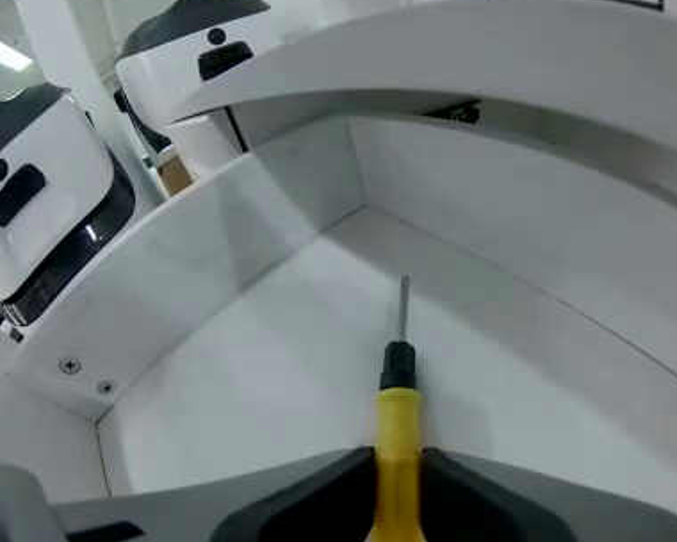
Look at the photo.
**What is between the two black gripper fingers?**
a yellow handle

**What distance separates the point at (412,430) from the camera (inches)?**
Approximately 3.6 inches.

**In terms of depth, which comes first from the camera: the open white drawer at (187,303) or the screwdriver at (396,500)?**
The screwdriver is nearer.

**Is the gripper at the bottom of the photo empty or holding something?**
holding something

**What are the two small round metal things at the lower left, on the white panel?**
They are cross-head screws.

